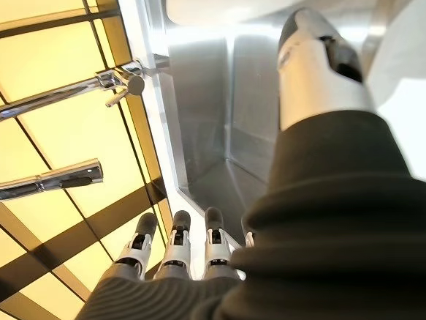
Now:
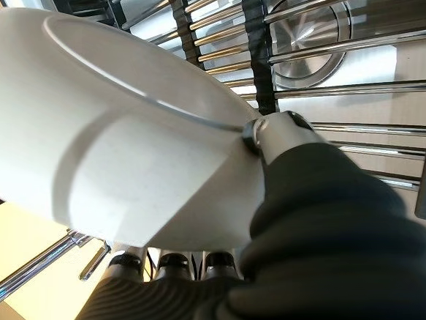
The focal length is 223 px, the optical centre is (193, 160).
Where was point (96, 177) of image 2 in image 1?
out of view
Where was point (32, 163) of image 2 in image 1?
out of view
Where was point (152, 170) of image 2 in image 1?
out of view
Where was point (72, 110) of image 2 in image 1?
out of view
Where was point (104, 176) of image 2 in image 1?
out of view
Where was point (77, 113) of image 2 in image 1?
out of view
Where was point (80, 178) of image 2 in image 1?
out of view
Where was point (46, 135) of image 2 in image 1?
out of view
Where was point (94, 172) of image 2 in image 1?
out of view
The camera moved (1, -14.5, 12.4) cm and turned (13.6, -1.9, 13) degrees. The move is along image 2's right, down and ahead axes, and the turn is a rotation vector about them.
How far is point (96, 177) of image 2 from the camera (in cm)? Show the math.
In image 1: out of view, so can't triangulate
Depth: about 7.3 cm
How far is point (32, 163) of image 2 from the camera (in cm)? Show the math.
In image 1: out of view, so can't triangulate
Depth: about 6.9 cm
